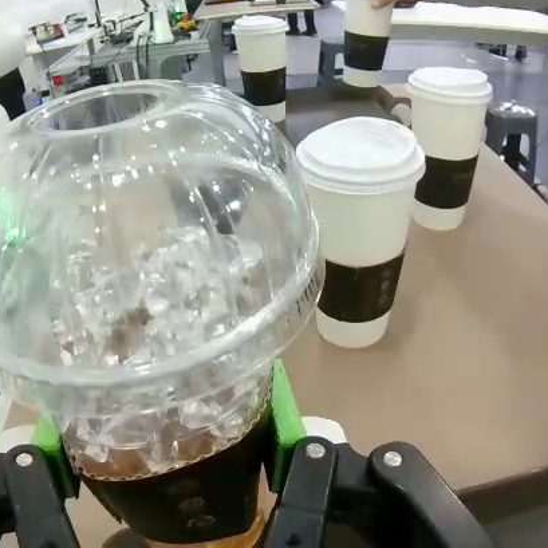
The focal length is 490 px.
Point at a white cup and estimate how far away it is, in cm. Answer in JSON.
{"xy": [261, 35], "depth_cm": 69.4}
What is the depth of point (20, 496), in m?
0.088
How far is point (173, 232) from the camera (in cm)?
10.0
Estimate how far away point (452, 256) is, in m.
0.461
